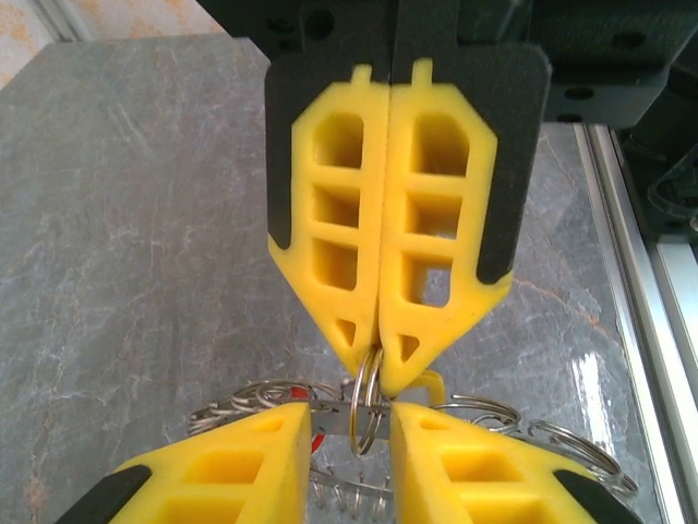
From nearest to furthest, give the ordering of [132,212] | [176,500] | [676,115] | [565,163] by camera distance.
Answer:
1. [176,500]
2. [676,115]
3. [565,163]
4. [132,212]

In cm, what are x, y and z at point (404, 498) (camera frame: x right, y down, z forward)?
(1.1, 4.2, 7.5)

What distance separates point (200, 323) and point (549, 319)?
24.8cm

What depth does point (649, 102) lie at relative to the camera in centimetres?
10.3

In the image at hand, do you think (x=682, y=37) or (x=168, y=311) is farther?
(x=168, y=311)

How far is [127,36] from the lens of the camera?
0.691 meters

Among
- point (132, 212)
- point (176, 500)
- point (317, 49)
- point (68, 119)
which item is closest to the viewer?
point (176, 500)

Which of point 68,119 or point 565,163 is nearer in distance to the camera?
point 565,163

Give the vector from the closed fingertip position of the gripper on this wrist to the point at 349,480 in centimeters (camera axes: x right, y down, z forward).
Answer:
(0.2, 9.1, 15.4)

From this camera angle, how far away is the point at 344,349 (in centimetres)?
9.6

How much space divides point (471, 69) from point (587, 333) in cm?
25.9

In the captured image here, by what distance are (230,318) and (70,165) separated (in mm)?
291

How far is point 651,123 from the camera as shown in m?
0.324

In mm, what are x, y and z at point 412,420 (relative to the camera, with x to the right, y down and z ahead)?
(13, 30, 80)

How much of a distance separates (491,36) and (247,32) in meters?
0.063

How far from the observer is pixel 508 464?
0.218 ft

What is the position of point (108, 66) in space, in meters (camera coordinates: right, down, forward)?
(-0.319, -0.267, 0.575)

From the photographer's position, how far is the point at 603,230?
32.2 cm

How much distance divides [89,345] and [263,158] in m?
0.222

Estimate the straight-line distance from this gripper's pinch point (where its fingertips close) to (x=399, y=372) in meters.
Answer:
0.015

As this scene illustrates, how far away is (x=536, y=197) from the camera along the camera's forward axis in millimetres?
347

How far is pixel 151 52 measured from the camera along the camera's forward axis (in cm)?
58.0

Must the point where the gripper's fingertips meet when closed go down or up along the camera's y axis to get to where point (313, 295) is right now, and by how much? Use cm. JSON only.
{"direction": "up", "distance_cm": 2.8}

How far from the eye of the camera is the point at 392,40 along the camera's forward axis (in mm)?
77

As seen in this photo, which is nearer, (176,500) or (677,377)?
(176,500)

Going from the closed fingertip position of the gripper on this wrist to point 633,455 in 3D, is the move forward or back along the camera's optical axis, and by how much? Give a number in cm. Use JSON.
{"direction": "forward", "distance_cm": 14.1}

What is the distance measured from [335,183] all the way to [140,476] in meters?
0.060
